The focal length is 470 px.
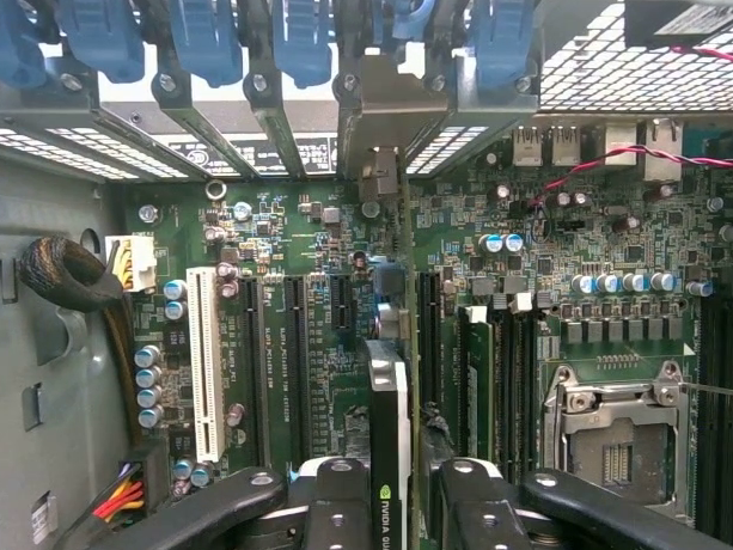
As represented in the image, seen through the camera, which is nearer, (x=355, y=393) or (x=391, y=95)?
(x=391, y=95)

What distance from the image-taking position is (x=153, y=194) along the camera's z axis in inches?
8.35

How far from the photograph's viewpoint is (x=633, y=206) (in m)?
0.227

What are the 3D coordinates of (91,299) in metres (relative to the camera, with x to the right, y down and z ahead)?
(-0.093, 0.008, 0.158)

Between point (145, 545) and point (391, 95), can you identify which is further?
point (391, 95)

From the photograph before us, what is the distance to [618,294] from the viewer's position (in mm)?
228

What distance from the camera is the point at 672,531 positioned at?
0.259 ft

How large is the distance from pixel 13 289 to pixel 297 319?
0.106 m

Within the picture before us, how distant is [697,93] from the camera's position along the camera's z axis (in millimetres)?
168

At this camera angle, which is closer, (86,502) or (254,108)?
(254,108)

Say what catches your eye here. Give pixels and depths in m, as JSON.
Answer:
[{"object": "gpu", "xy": [389, 448], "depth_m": 0.129}]

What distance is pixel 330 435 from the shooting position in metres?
0.223

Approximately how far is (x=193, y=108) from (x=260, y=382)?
5.51 inches

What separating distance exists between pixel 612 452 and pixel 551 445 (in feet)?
0.108

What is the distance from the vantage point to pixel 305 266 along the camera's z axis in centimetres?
21.8

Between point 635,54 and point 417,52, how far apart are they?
0.215 feet

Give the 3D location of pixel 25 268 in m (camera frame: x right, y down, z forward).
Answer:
(-0.108, -0.002, 0.149)

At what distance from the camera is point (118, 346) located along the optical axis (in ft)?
0.679
